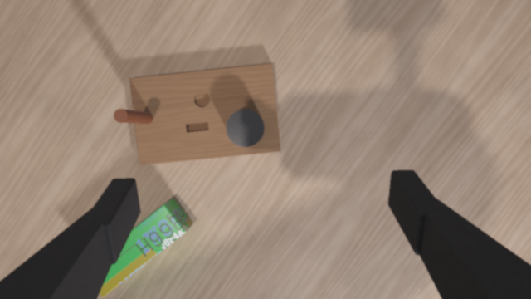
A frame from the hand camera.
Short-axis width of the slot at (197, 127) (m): 0.006
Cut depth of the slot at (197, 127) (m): 0.006
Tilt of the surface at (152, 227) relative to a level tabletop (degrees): 0
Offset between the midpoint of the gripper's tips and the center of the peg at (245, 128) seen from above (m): 0.029
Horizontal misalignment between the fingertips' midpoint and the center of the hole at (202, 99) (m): 0.069
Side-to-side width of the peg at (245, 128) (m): 0.028
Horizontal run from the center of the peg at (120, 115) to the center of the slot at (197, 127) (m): 0.039
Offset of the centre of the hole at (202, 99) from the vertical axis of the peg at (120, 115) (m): 0.045
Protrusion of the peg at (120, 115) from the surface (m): 0.056
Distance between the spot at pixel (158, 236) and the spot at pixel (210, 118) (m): 0.095
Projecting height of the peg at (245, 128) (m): 0.016
